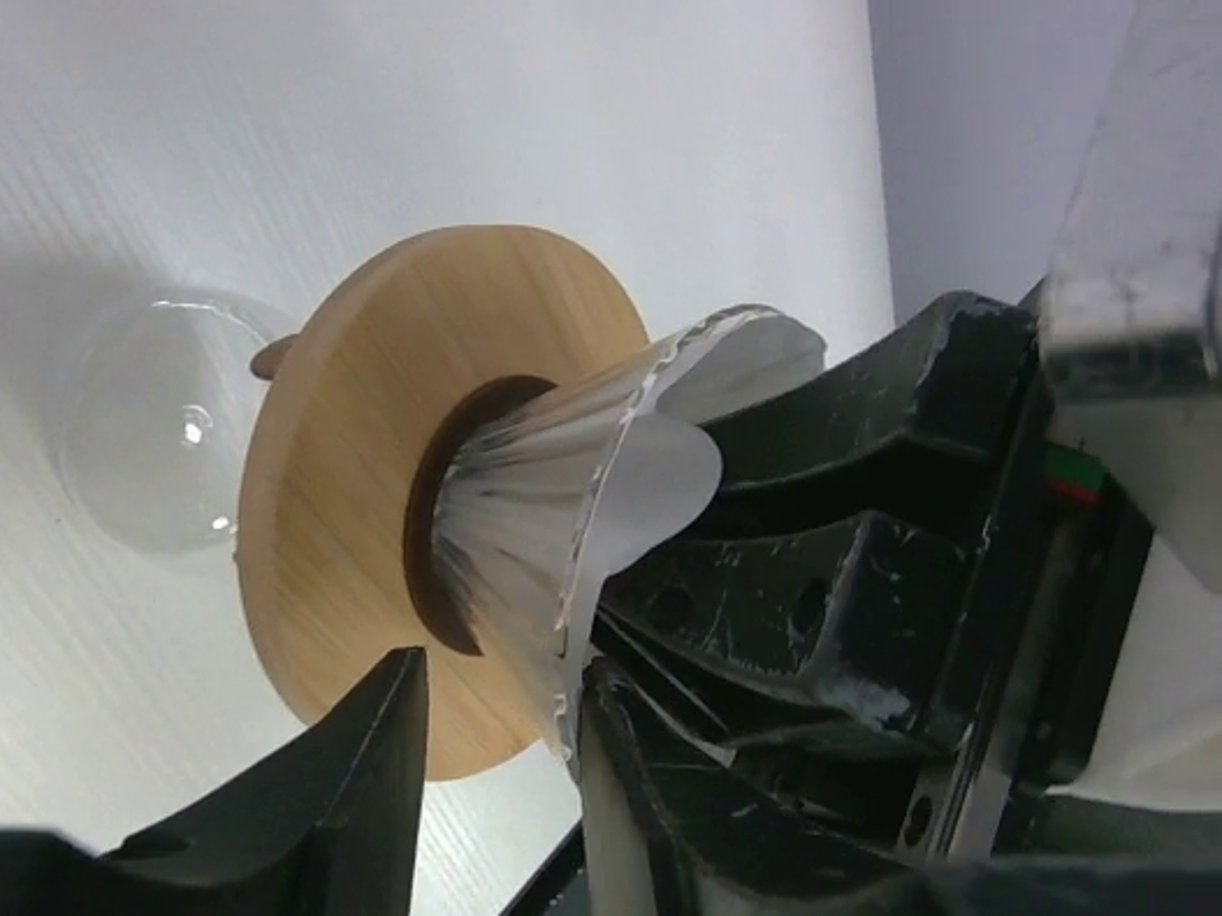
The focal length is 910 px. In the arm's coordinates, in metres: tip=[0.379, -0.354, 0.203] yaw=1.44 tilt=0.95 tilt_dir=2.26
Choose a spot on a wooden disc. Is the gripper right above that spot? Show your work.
Wooden disc: pixel (457, 311)
Going straight down, the gripper lands at: (497, 674)
Offset right in the picture ~ 0.021 m (measured in the arm's xy plane; from this camera angle, the point appears left of the landing spot)
Offset up in the picture ~ 0.059 m
Picture right, in the arm's axes = (cos(yaw), sin(yaw)) = (cos(1.44), sin(1.44)) = (0.130, 0.991)
Picture up, in the arm's axes = (-sin(yaw), cos(yaw)) = (-0.991, 0.130)
Move = offset right * picture right + offset up * picture up = 0.021 * (0.130, 0.991) + 0.059 * (-0.991, 0.130) = (-0.056, 0.028) m
New position = tip + move = (0.379, -0.354) + (-0.056, 0.028) = (0.323, -0.326) m
Distance to move = sqrt((-0.056)**2 + 0.028**2) = 0.063 m
Lined up (within 0.02 m)? 0.063 >= 0.02, so no
